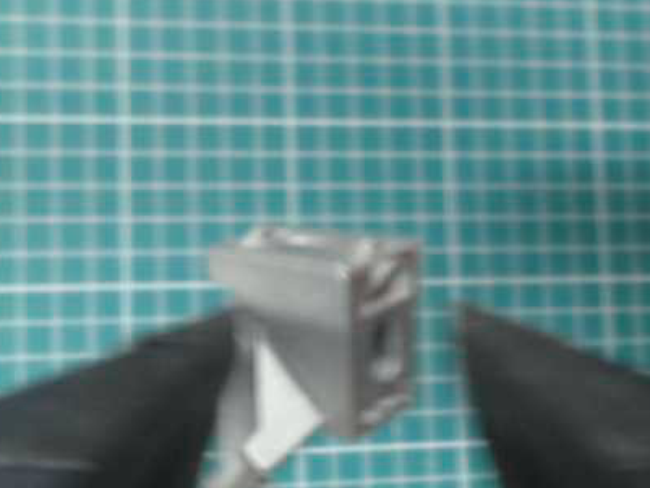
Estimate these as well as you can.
Input: Need depth of the mat at pixel <598, 104> from the camera. Round it.
Output: Approximately 13 in
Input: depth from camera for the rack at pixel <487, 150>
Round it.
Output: Rack not found
